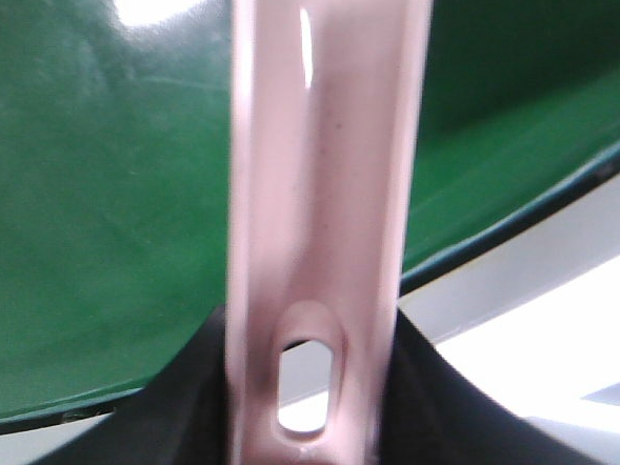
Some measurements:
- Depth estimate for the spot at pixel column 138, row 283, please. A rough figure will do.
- 26 cm
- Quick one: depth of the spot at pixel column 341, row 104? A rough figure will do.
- 10 cm
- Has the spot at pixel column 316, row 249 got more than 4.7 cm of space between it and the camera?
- yep
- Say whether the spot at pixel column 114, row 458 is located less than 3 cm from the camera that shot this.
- nope
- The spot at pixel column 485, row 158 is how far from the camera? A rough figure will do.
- 20 cm
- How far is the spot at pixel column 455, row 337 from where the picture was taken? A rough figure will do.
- 20 cm
